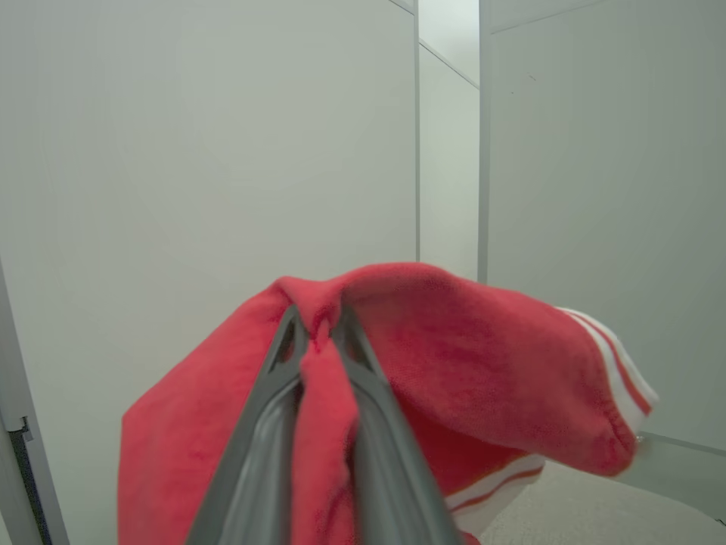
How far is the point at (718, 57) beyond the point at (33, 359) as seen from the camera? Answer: 278 mm
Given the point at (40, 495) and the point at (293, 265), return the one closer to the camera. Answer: the point at (40, 495)
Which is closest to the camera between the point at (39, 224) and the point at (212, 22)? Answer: the point at (39, 224)
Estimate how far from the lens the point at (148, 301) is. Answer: 543 mm
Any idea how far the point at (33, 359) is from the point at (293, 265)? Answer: 470 mm
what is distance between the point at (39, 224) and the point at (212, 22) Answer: 442 mm
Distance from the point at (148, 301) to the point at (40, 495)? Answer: 300 mm
